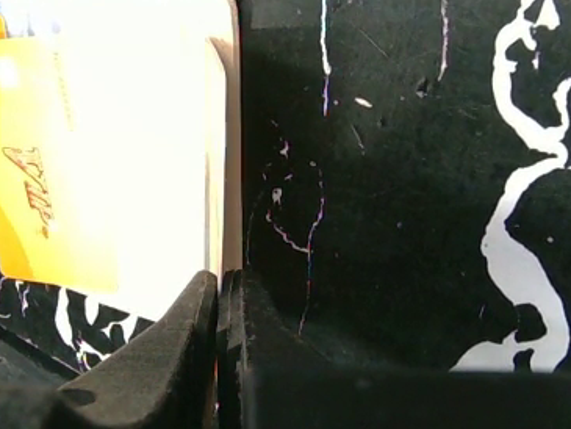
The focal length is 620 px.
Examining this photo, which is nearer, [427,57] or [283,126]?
[427,57]

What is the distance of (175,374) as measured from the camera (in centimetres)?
8.2

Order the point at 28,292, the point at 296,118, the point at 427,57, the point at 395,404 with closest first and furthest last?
the point at 395,404 < the point at 427,57 < the point at 296,118 < the point at 28,292

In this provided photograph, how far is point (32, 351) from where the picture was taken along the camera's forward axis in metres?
0.26

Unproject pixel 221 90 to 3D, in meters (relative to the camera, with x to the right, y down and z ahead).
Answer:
(-0.016, -0.032, 0.157)

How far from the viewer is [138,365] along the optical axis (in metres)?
0.09

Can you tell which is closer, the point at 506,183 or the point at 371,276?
the point at 506,183

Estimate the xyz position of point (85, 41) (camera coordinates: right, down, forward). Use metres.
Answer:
(-0.058, -0.050, 0.176)

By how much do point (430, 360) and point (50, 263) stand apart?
0.13 m

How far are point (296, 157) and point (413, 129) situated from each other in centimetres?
3.2

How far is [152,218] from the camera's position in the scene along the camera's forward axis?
18.5 cm

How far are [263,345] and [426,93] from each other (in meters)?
0.07

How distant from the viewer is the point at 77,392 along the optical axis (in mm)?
73

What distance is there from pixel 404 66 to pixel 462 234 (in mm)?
41

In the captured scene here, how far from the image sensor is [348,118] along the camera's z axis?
151 mm

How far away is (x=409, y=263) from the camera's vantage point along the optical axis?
0.16m

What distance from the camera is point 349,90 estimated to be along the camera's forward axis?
0.488ft

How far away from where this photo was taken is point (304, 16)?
5.85 inches

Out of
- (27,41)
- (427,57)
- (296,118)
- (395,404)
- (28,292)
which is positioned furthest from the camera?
(28,292)

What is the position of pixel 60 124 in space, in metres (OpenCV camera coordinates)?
(-0.070, -0.028, 0.188)

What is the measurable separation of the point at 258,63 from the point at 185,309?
0.07 m

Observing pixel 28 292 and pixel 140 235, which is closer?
pixel 140 235
